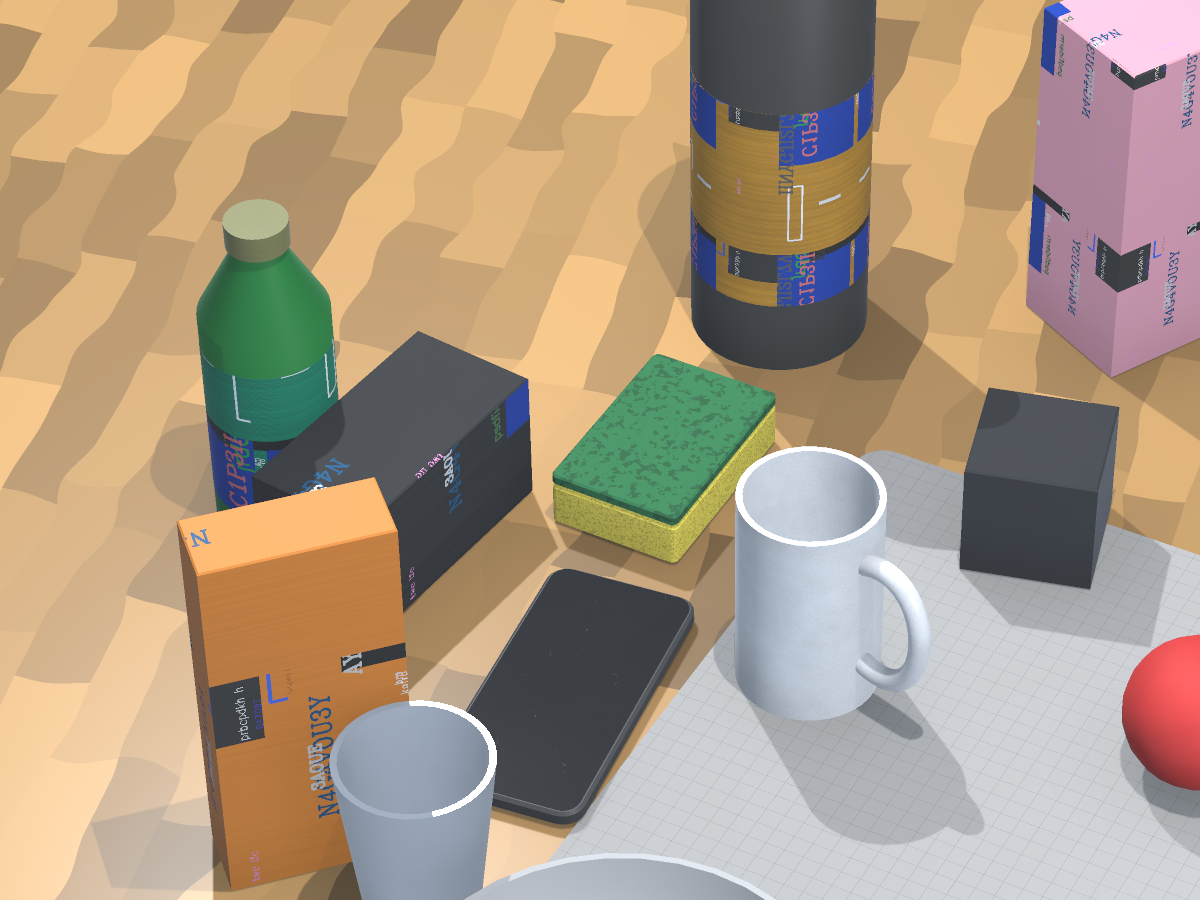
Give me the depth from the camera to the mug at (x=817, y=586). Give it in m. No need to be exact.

1.8

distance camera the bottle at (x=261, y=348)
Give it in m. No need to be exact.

1.9

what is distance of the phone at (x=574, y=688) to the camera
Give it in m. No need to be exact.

1.9

